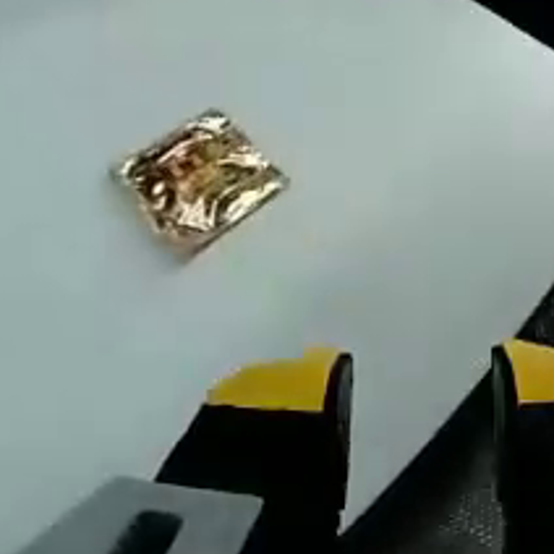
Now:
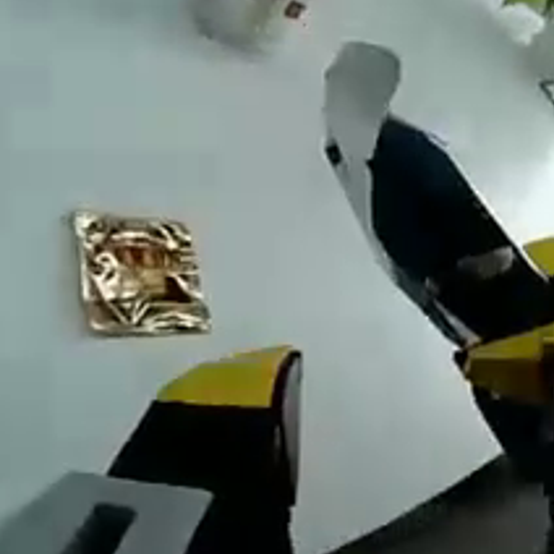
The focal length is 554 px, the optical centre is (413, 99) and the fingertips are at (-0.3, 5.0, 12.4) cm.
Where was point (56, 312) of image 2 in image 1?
[137, 262]
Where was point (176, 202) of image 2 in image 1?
[198, 94]
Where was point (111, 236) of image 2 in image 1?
[154, 164]
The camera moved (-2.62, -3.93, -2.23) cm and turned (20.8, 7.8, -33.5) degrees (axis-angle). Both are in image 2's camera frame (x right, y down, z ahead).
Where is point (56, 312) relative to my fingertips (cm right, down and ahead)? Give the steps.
Same point in image 1: (137, 262)
Lens distortion: too large to triangulate
Estimated depth ≈ 18.0 cm
Right of the camera ≈ -14.7 cm
Down from the camera ≈ 8.7 cm
Offset = (right, down, depth) - fingertips = (-14.7, 8.7, 18.0) - (-0.3, 5.0, 12.4) = (-14.4, 3.7, 5.6) cm
Would the fingertips close on that exact spot? no
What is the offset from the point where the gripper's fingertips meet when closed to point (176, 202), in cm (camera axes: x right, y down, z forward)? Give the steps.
Same point in image 1: (198, 94)
Lens distortion: too large to triangulate
Estimated depth ≈ 27.4 cm
Right of the camera ≈ -12.7 cm
Down from the camera ≈ 5.5 cm
Offset = (right, down, depth) - fingertips = (-12.7, 5.5, 27.4) - (-0.3, 5.0, 12.4) = (-12.4, 0.5, 15.0) cm
Would the fingertips close on that exact spot? no
